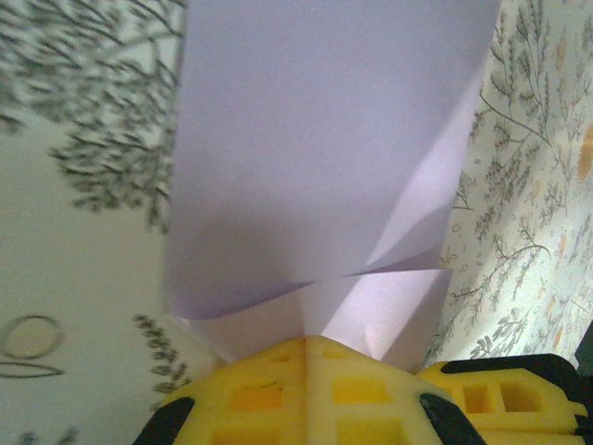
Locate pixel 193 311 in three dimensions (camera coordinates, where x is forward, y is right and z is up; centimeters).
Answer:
(7.2, -2.1, -1.8)

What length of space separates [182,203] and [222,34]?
0.102 feet

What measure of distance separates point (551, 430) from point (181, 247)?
0.353 feet

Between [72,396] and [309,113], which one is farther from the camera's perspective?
[309,113]

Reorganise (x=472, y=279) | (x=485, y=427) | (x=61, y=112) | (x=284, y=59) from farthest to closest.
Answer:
(x=472, y=279)
(x=485, y=427)
(x=284, y=59)
(x=61, y=112)

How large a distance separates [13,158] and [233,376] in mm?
52

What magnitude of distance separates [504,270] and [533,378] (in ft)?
0.284

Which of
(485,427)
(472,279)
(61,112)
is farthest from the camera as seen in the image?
(472,279)

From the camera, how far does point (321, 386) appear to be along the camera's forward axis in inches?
2.62

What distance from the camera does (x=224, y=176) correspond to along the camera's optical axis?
70 millimetres

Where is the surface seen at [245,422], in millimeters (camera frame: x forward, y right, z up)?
(59, -9, -33)

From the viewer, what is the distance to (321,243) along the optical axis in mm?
92

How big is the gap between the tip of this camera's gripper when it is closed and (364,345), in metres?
0.028

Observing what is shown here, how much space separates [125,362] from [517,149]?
176 mm

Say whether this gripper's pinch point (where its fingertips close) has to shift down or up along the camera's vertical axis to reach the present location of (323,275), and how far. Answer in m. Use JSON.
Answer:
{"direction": "up", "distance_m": 0.020}

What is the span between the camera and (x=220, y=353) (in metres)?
0.078

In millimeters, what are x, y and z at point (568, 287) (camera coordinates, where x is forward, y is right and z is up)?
(300, 225, -54)

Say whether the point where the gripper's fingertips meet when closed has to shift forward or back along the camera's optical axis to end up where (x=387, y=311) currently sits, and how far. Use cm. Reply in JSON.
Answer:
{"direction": "forward", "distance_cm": 2.3}

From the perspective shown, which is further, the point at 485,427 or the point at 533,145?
the point at 533,145

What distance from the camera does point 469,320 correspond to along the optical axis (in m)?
0.168

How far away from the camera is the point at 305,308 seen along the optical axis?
9.2 cm

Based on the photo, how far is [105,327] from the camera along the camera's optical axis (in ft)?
0.201

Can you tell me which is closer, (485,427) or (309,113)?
(309,113)

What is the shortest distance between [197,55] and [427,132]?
7.8cm

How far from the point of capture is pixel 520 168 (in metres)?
0.172

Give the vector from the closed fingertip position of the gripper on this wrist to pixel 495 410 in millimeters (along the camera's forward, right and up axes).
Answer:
(13, 56, -21)

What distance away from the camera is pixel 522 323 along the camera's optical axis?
0.228 meters
